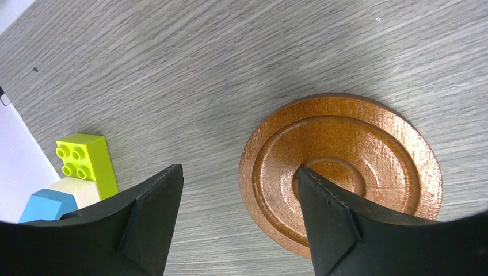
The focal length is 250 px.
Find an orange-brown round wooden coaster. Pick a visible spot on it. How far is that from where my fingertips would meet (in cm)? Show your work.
Where the fingertips would meet: at (239, 169), depth ~ 14.9 cm
Orange-brown round wooden coaster: at (334, 133), depth ~ 13.3 cm
Ahead = object depth - fingertip depth = 13.3 - 14.9 = -1.6 cm
Right of the fingertips ~ 5.1 cm
Down from the fingertips ~ -2.1 cm
Straight-line distance = sqrt(ahead**2 + right**2 + down**2) = sqrt((-1.6)**2 + 5.1**2 + (-2.1)**2) = 5.7 cm
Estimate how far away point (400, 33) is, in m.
0.115
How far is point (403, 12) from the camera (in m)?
0.111
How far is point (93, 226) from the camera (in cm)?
6.1
